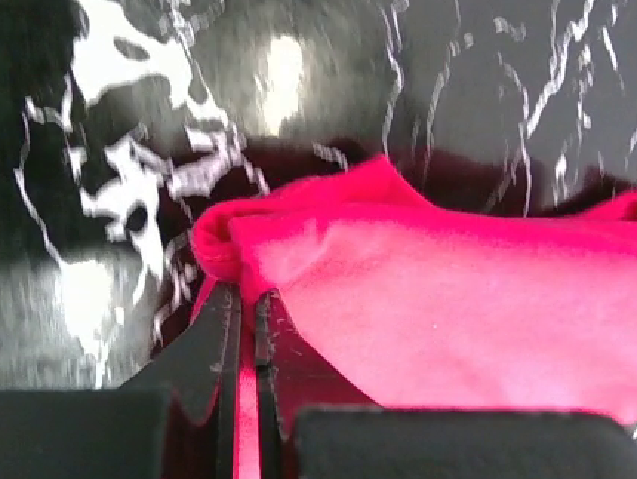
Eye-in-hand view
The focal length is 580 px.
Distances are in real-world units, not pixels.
Point (54,405) and point (476,472) sit about 1 inch from each other.
Seen from the camera, point (345,264) lies at a depth of 6 inches.
The distance from the camera to point (374,120) is 7 inches.
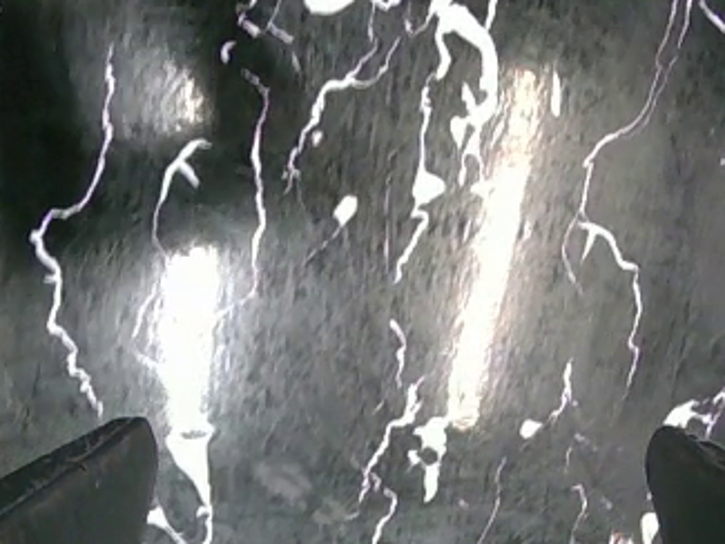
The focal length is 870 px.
Point (208,34) and point (717,103) sit about 5 inches from each other.
Seen from the camera, point (322,237) lies at a depth of 8 inches.
The distance from the camera to point (717,103) is 9 inches.
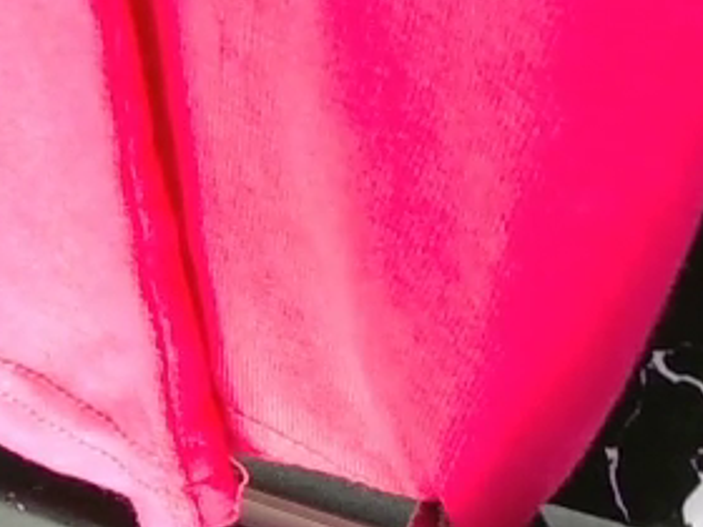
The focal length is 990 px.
Point (352,304) and point (656,518) sit about 2 inches from each other.
Seen from the camera, point (490,151) lies at a depth of 4 inches.
The distance from the camera to point (352,304) is 4 inches.
